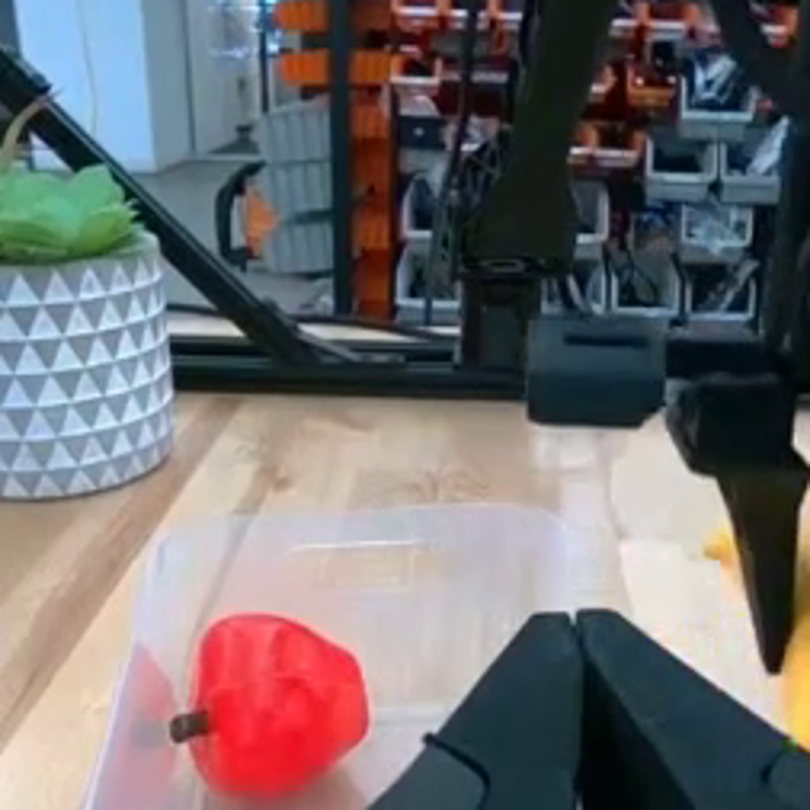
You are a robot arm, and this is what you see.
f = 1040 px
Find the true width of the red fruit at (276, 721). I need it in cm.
5.7 cm.
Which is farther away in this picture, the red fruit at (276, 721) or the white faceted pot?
The white faceted pot.
